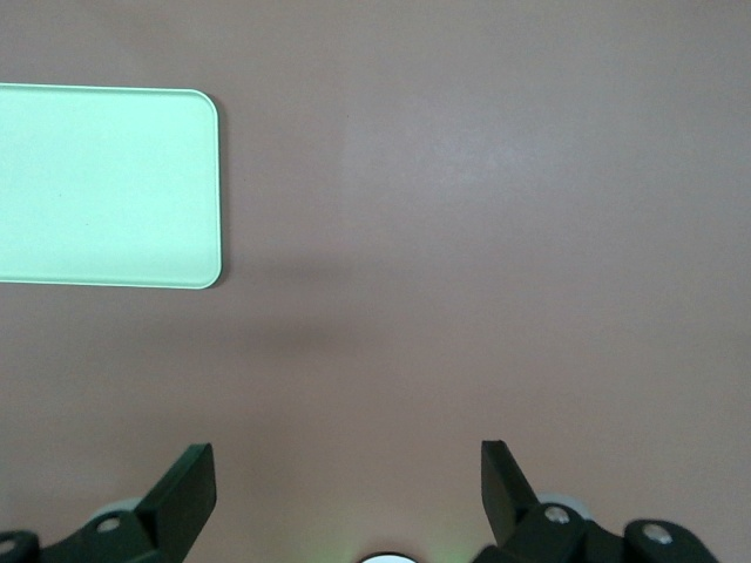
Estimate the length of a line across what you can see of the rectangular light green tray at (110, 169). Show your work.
True span ≈ 26.6 cm
Edge pixels: (106, 284), (113, 88)
Span in the image = √((113 - 106)² + (284 - 88)²) = 196 px
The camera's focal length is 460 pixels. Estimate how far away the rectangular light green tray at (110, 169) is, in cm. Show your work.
Distance = focal length × true span / span in the image = 460 × 26.6 / 196 = 62.4 cm
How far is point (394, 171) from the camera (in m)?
0.611
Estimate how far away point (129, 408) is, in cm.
68.1
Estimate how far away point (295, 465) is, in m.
0.691
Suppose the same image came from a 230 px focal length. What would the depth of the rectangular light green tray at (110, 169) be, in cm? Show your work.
Distance = focal length × true span / span in the image = 230 × 26.6 / 196 = 31.2 cm
